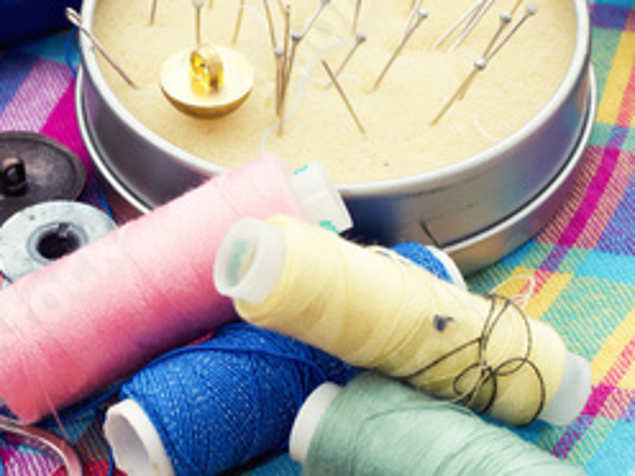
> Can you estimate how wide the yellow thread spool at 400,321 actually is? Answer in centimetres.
1.6
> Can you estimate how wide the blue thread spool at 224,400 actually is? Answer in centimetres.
2.0
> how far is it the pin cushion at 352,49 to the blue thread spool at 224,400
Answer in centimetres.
7.7
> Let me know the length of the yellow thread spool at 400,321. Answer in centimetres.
6.0
